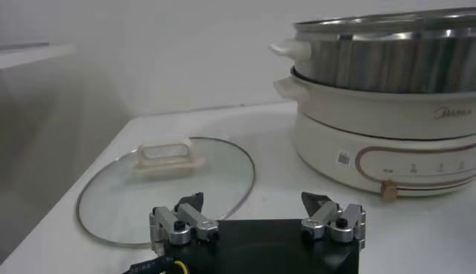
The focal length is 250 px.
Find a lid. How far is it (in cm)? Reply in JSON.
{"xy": [207, 165], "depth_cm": 44.3}
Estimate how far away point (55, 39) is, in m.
0.60
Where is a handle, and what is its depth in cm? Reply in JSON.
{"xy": [293, 48], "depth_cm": 32.7}
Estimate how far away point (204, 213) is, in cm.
33.6
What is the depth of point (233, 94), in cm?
70.7
